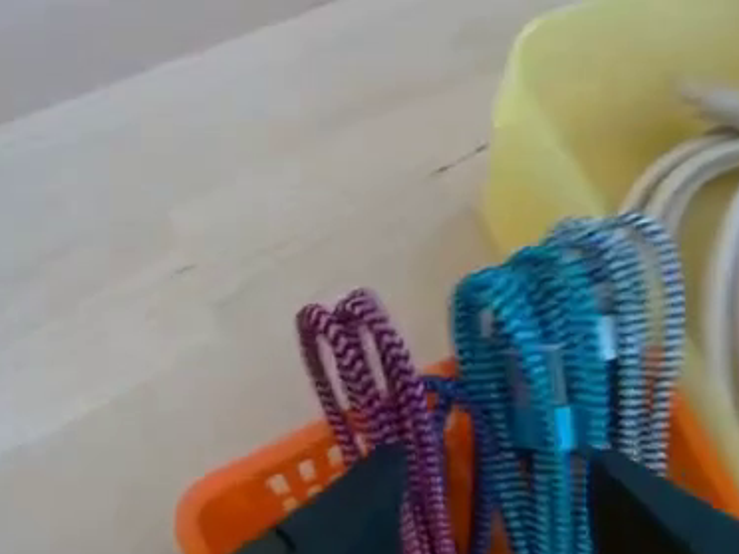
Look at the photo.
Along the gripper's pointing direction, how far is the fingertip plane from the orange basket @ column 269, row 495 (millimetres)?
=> approx. 25 millimetres
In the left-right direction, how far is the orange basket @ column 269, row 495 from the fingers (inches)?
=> left by 2 inches
